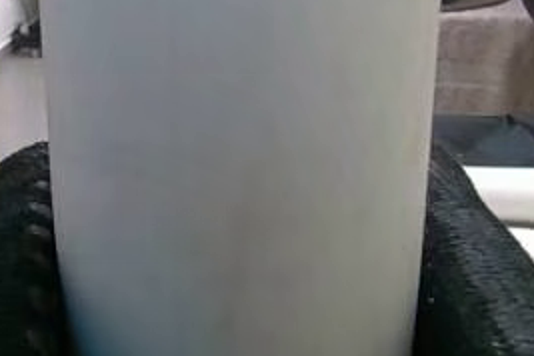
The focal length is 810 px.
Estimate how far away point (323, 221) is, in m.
0.06
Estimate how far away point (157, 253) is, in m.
0.06
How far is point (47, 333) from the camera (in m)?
0.07
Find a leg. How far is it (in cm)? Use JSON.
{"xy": [239, 91], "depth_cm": 5.8}
